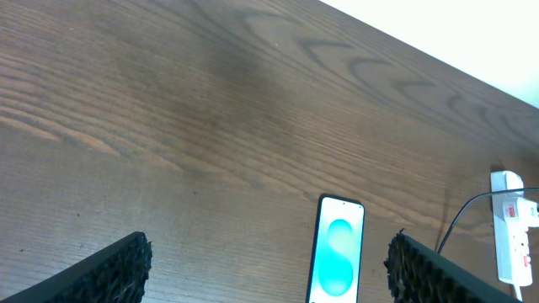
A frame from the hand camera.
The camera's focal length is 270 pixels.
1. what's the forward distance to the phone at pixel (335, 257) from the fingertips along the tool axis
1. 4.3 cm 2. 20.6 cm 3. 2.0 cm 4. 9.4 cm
2. 20.6 cm
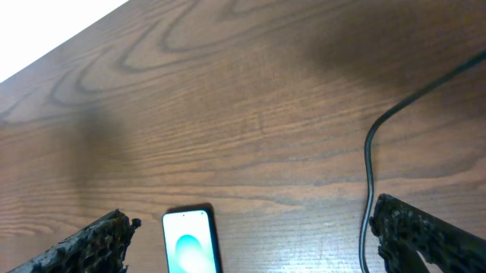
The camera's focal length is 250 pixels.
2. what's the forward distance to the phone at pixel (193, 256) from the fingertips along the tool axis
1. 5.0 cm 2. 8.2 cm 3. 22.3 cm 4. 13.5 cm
4. 13.5 cm
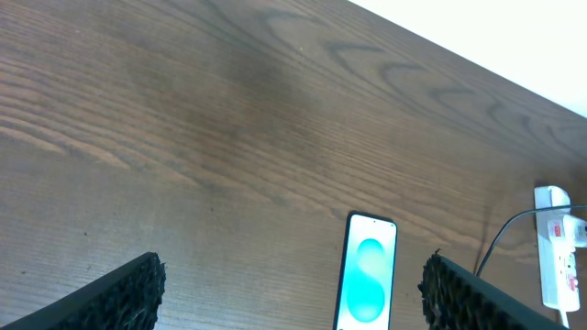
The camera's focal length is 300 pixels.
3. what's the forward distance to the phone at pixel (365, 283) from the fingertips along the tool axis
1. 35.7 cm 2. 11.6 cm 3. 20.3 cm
3. 20.3 cm
